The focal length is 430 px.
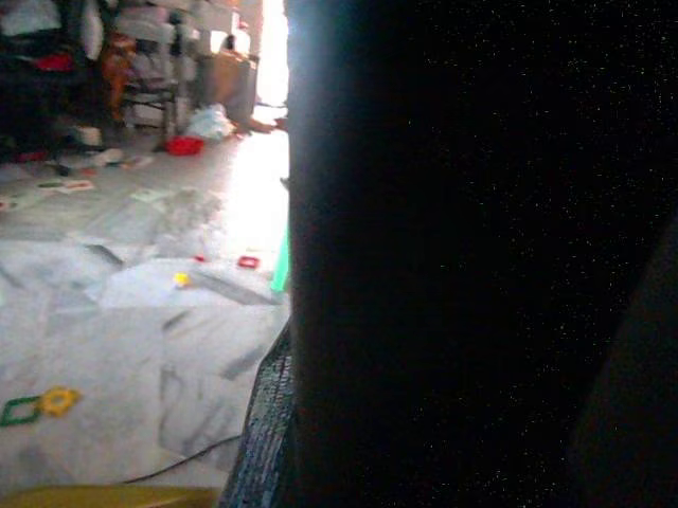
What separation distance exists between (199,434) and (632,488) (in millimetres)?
996

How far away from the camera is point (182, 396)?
1.028m

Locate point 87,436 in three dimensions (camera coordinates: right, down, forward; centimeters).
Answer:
(-52.7, 39.1, 90.8)

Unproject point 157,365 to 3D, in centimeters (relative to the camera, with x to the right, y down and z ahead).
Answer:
(-46.3, 29.5, 110.2)

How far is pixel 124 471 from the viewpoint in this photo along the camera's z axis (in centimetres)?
85.6

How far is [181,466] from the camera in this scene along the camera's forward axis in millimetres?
879

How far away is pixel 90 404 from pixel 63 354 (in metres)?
0.204

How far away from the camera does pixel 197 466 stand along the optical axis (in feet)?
2.896

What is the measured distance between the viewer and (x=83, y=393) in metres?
0.998

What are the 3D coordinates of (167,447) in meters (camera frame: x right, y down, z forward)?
(-0.359, 0.415, 0.909)

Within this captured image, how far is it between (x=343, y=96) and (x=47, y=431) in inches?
44.44

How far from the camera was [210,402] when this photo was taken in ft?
3.354

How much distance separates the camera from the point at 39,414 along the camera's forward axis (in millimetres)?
941

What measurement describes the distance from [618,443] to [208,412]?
1052 millimetres

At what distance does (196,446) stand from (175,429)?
2.66 inches

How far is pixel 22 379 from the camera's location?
101.2 cm

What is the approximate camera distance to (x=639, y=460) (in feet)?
0.272

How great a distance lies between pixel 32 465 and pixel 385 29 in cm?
109.5
